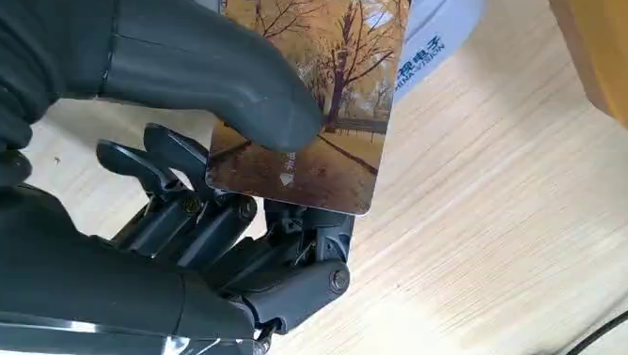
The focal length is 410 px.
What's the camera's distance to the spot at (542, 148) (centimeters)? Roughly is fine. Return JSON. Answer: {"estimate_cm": 21}
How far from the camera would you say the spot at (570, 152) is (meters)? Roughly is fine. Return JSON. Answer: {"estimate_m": 0.22}
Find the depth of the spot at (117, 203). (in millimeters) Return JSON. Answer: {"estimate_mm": 188}
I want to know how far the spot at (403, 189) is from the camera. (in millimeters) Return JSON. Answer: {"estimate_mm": 208}
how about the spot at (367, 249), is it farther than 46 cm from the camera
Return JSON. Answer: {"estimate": false}
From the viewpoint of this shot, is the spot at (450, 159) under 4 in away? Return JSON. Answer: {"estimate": false}
